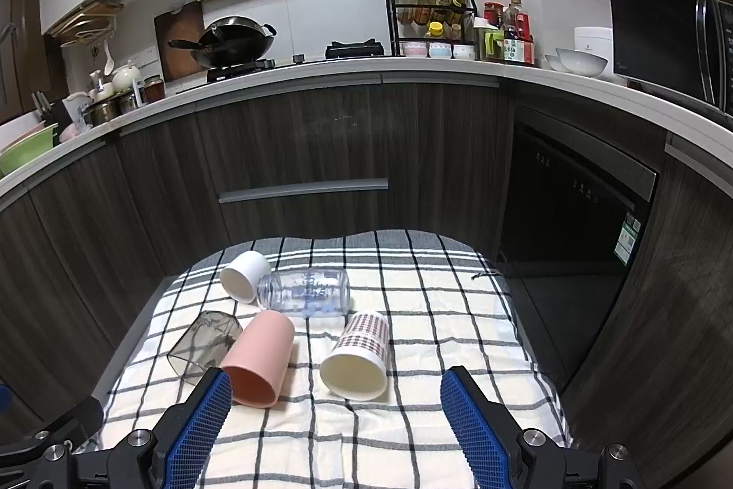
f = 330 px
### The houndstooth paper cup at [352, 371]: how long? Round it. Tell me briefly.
Around 10 cm long.

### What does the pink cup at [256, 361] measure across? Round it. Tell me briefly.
My estimate is 7 cm.

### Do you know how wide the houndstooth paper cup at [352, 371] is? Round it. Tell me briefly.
My estimate is 6 cm.

